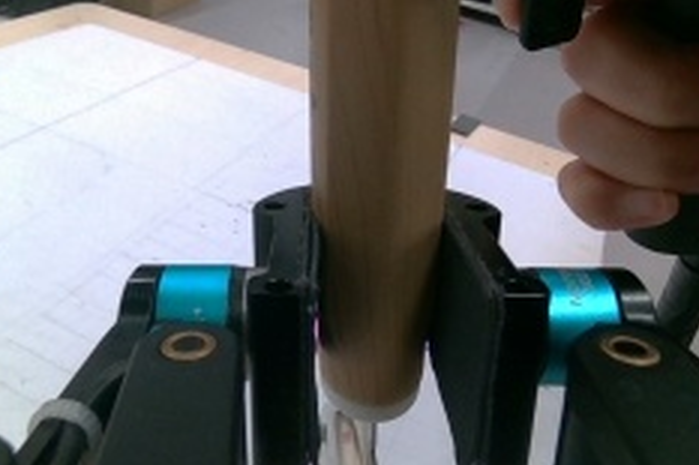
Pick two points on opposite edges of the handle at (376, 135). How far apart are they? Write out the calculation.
True span ≈ 1.8 cm
Endpoints: (313, 135), (448, 137)
Span in pixels = √((448 − 313)² + (137 − 135)²) = 135 px
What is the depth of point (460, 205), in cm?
10.0
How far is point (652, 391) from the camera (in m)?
0.064
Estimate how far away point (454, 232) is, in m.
0.091
